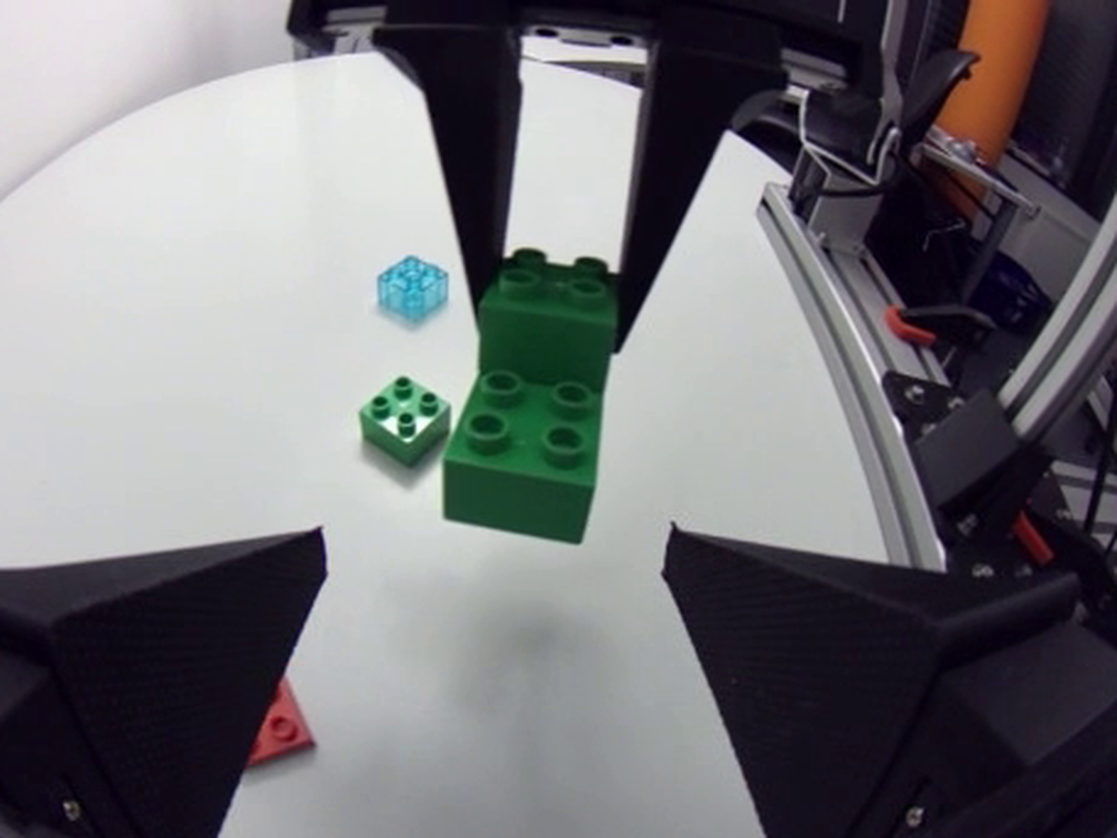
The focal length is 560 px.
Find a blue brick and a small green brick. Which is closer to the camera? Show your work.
Blue brick: at (410, 285), depth ~ 32.4 cm
Small green brick: at (405, 417), depth ~ 25.2 cm
Compare the depths: 25.2 < 32.4
Closer to the camera: small green brick
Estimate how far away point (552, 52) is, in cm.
92.8
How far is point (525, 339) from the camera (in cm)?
12.7
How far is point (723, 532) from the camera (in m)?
0.244
